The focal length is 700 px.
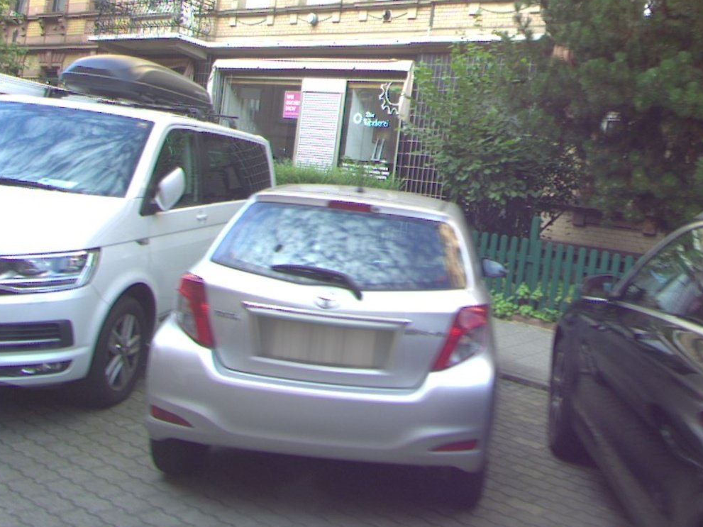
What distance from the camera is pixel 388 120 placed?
643 inches

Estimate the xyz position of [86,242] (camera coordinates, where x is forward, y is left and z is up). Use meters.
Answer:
(4.34, 1.48, 0.13)

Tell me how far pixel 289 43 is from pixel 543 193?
8947 millimetres

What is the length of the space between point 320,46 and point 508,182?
26.0 ft

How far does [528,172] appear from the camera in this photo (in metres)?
9.53

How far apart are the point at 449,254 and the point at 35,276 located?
2.26 metres

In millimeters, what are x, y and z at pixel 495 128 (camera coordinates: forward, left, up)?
(9719, -2047, 1855)

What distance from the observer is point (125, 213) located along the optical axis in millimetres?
4683

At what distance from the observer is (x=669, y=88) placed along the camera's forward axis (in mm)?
6671

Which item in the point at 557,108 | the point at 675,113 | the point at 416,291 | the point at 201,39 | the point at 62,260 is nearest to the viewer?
the point at 416,291

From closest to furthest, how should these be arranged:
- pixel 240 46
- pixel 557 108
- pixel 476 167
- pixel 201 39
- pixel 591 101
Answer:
pixel 591 101 < pixel 557 108 < pixel 476 167 < pixel 240 46 < pixel 201 39

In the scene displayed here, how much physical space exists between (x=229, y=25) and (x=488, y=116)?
32.6 feet

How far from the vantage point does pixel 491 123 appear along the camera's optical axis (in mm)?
10020

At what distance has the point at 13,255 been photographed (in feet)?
13.5

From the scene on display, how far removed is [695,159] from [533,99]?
7.25ft

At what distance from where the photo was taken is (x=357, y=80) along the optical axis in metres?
15.1

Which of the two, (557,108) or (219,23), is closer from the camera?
(557,108)

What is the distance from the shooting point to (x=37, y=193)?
459 cm

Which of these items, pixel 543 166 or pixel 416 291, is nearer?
pixel 416 291

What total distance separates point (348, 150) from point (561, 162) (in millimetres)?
6462

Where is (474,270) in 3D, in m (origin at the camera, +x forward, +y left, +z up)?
(3.47, -0.62, -0.04)

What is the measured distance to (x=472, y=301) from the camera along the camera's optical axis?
3.30 metres

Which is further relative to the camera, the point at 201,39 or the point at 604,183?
the point at 201,39
